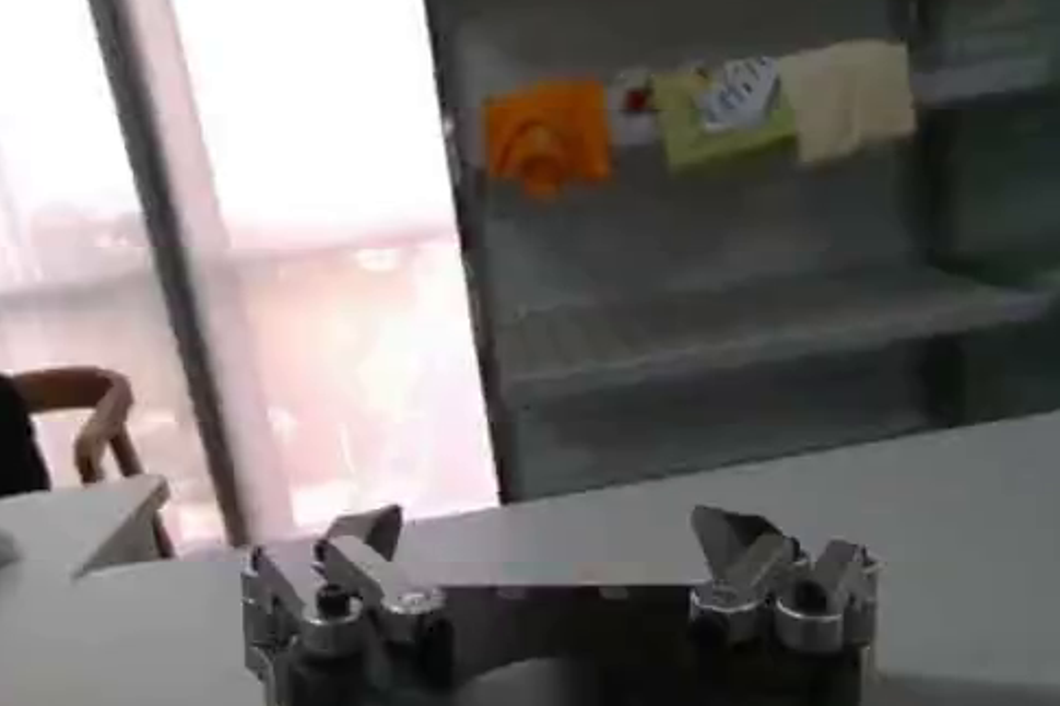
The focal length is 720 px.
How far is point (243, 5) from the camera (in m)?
1.553
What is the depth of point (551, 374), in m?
1.132
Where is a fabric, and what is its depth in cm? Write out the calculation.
Position in the image: (844, 81)
Opposite edges: (793, 112), (910, 83)
Span in pixels = √((910 − 793)² + (112 − 83)²) = 121 px
Real span ≈ 18.5 cm
Distance = focal length × real span ÷ span in pixels = 720 × 18.5 ÷ 121 = 110.1 cm
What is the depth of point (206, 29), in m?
1.568
